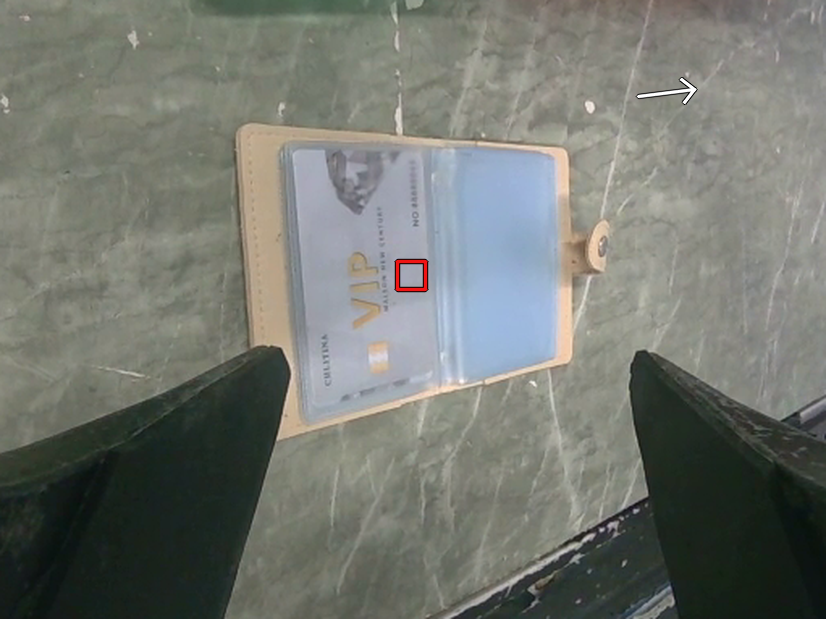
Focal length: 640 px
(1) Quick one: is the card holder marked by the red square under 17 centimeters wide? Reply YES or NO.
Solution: YES
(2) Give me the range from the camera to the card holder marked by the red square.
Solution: Looks like 25.1 centimeters.
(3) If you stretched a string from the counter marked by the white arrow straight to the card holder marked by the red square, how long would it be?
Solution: ~23.7 centimeters
